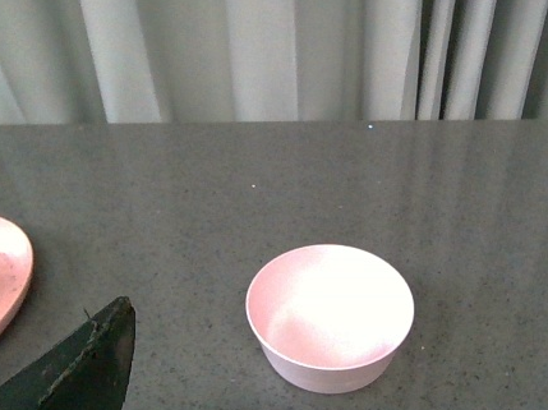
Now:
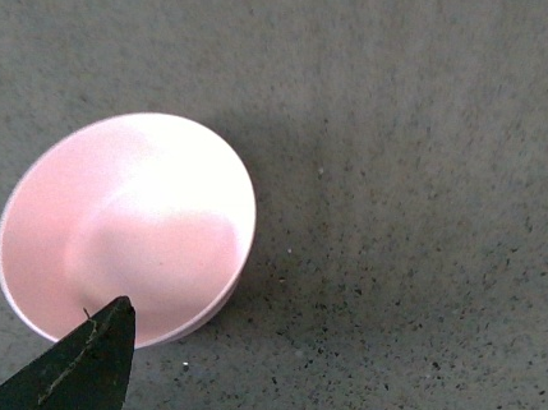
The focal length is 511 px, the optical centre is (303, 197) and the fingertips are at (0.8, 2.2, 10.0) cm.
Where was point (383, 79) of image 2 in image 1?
[476, 251]
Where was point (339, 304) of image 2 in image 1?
[463, 383]
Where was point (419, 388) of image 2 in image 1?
out of view
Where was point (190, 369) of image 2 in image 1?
out of view
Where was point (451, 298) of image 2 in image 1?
[545, 387]
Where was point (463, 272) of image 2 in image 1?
out of view
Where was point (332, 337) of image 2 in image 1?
[461, 404]
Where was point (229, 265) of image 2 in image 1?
[389, 345]
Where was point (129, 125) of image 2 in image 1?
[320, 251]
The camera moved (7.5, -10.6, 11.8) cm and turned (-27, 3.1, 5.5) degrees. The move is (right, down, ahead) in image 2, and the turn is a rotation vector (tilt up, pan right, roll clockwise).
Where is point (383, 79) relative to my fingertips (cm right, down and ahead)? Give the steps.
Match in image 1: (476, 251)
Lens distortion: small
With the camera's turn undone = (476, 251) rotated by (27, -3.1, -5.5) degrees = (449, -14)
Shift in y = -14 - 79 = -93 px
Pixels from centre = -14 - 197 = -211 px
Depth = (focal length * move down - pixels from centre * move ahead) / shift = (511 * (-10.6) - (-211) * 11.8) / (-93) = (-5416.6 - (-2489.8)) / (-93) = -2926.8 / (-93) = 31.5 cm
Right of the camera = (x - centre x) * depth / focal length = (383 - 303) * 31.5 / 511 = 4.9 cm
Down from the camera = (y - centre y) * depth / focal length = (79 - 197) * 31.5 / 511 = -7.3 cm
Offset = (right, down, depth) - fingertips = (4.9, -7.3, 31.5) - (0.8, 2.2, 10.0) = (4.1, -9.5, 21.5) cm
If I closed now, would that point be between the fingertips? no
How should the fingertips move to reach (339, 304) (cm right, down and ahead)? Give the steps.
Match in image 1: (463, 383)
Lens distortion: small
With the camera's turn undone = (463, 383) rotated by (27, -3.1, -5.5) degrees = (431, 120)
Shift in y = 120 - 304 = -184 px
Pixels from centre = 120 - 197 = -77 px
Depth = (focal length * move down - pixels from centre * move ahead) / shift = (511 * (-10.6) - (-77) * 11.8) / (-184) = (-5416.6 - (-908.6)) / (-184) = -4508 / (-184) = 24.5 cm
Right of the camera = (x - centre x) * depth / focal length = (339 - 303) * 24.5 / 511 = 1.7 cm
Down from the camera = (y - centre y) * depth / focal length = (304 - 197) * 24.5 / 511 = 5.1 cm
Offset = (right, down, depth) - fingertips = (1.7, 5.1, 24.5) - (0.8, 2.2, 10.0) = (0.9, 2.9, 14.5) cm
If I closed now, would that point be between the fingertips? no
